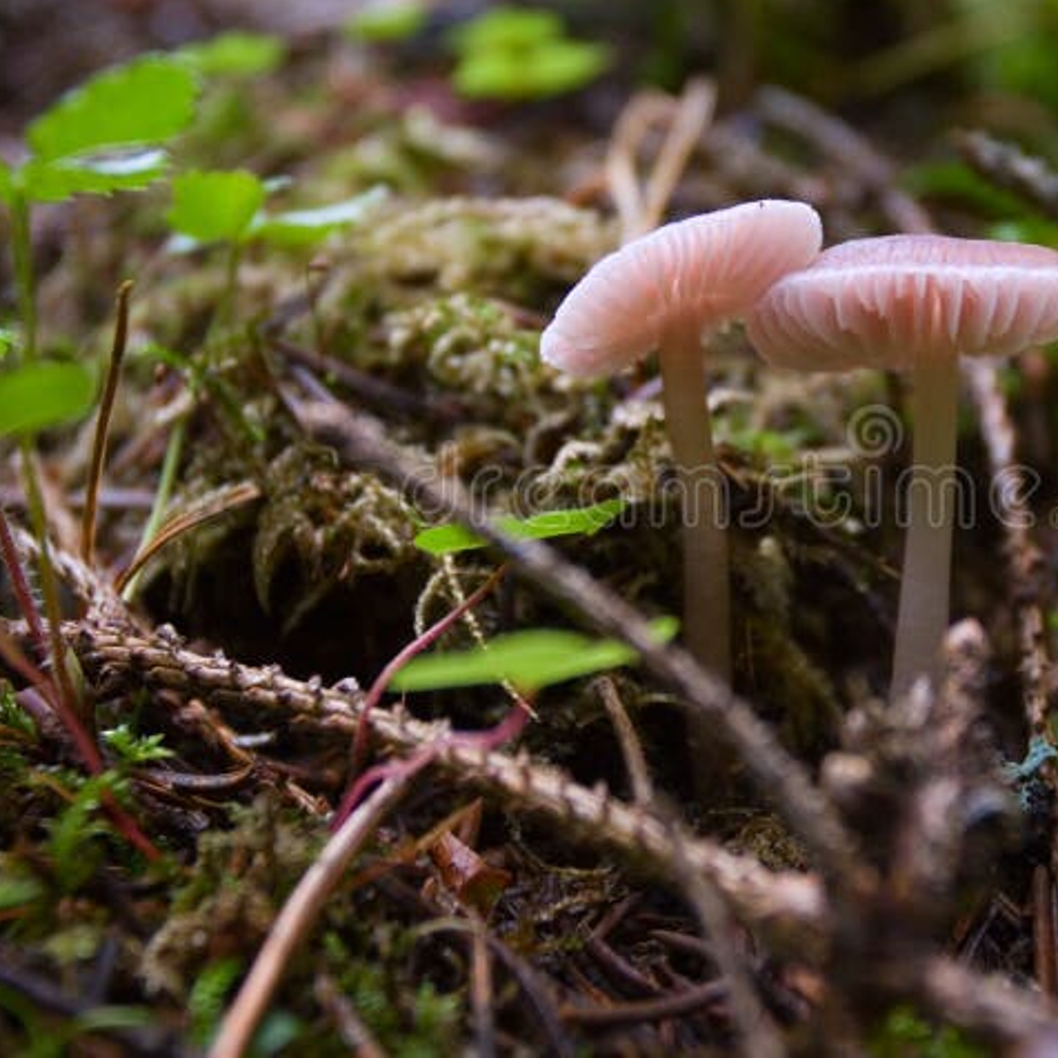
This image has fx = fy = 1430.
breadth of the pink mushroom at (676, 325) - 18 mm
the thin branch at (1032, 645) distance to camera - 98 mm
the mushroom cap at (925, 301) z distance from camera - 91 mm
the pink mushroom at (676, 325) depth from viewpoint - 95 mm
